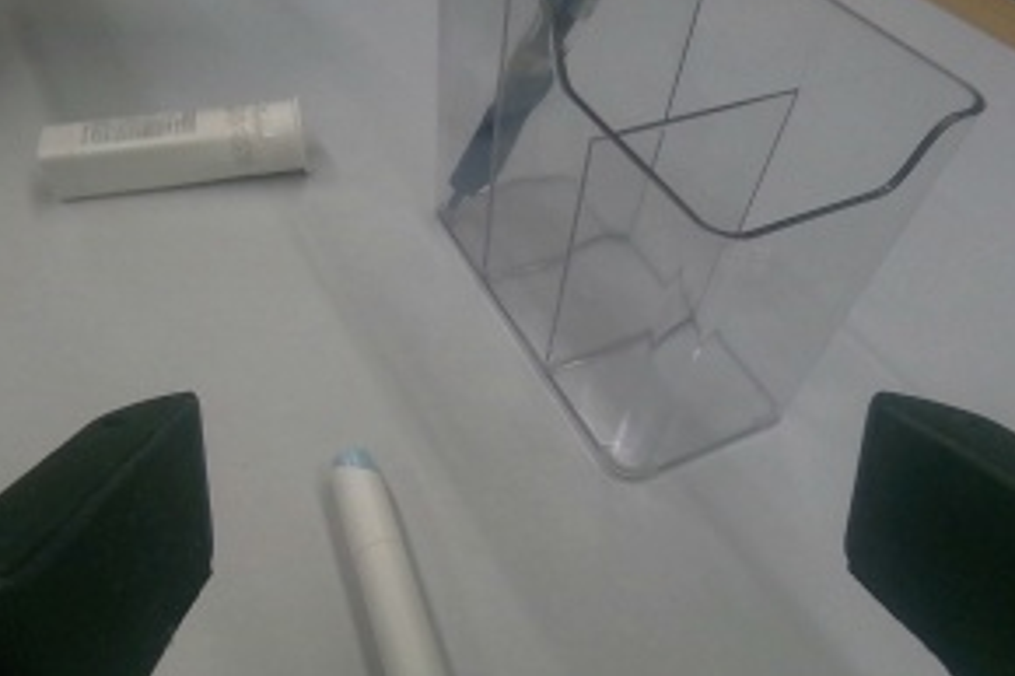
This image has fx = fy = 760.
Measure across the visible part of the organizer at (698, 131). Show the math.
Actual size ≈ 12.8 cm
Edge pixels: (442, 49), (842, 313)
Size in the image = sqrt((842 - 442)^2 + (313 - 49)^2) = 479 px
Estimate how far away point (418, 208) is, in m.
0.275
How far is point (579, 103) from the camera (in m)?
0.163
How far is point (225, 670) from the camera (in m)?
0.170
